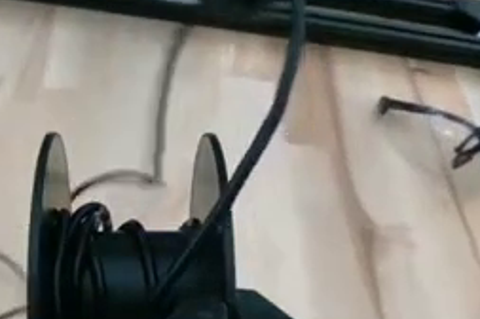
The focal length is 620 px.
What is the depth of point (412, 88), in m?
0.521
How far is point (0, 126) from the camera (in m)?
0.413
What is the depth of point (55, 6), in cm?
49.7
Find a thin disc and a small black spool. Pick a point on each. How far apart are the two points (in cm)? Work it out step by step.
Thin disc: pixel (46, 204), depth ≈ 12.4 cm
Small black spool: pixel (97, 266), depth ≈ 12.4 cm
Offset in the image plane ≈ 1.6 cm
Depth offset = 12.4 - 12.4 = 0.0 cm
Distance = √(offset in the image plane² + depth offset²) = √(1.6² + 0.0²) = 1.6 cm
